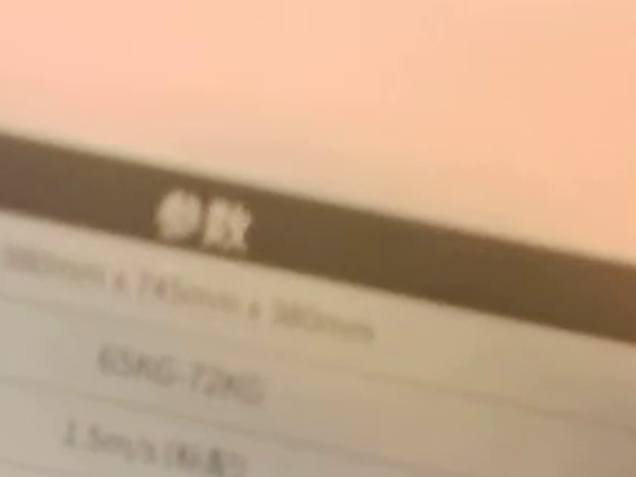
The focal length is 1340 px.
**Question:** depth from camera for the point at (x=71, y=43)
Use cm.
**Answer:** The depth is 13.9 cm.

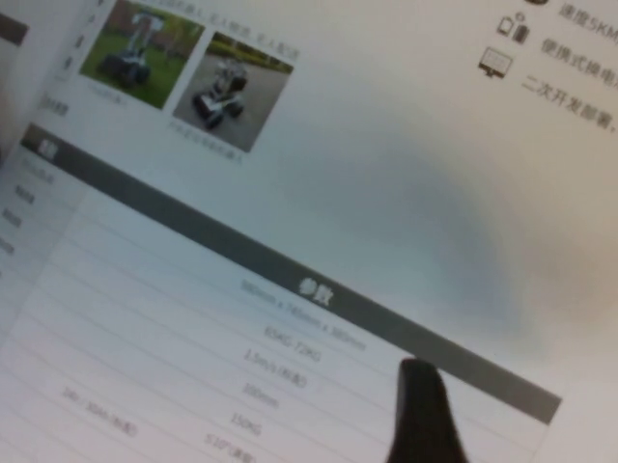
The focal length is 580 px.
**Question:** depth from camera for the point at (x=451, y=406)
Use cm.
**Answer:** The depth is 15.7 cm.

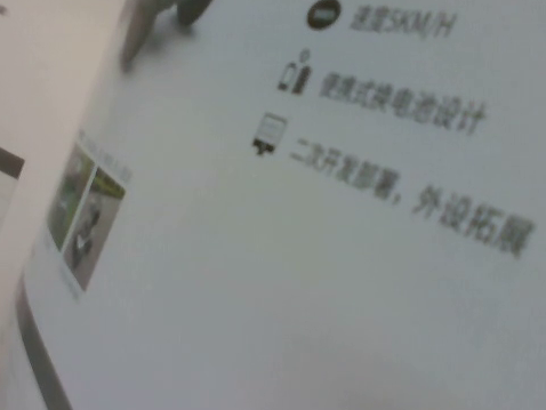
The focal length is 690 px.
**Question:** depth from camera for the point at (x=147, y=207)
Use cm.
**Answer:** The depth is 15.7 cm.

